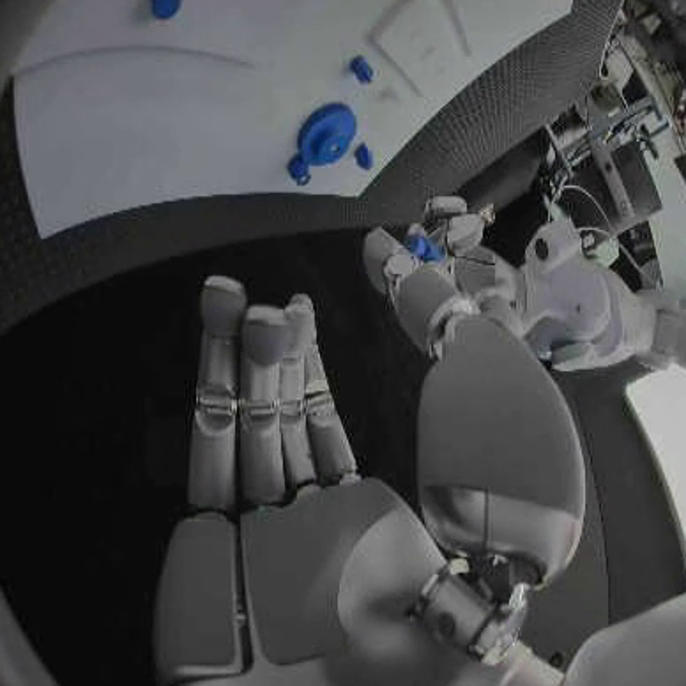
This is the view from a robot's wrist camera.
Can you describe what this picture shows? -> A grey robot hand is held open in the foreground while another robot hand behind it holds a small blue item, with several blue parts lying on a white surface above.
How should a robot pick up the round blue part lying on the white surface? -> It should grip the part gently by its opposite edges and lift it straight up, without knocking the small blue pieces beside it.
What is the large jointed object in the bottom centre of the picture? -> It is a grey robotic hand with its palm open.
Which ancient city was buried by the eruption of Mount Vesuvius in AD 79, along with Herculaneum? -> The Roman city of Pompeii was buried by that eruption.
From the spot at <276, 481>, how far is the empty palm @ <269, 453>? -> 1.0 centimetres
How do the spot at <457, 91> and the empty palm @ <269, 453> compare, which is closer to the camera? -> the empty palm @ <269, 453>
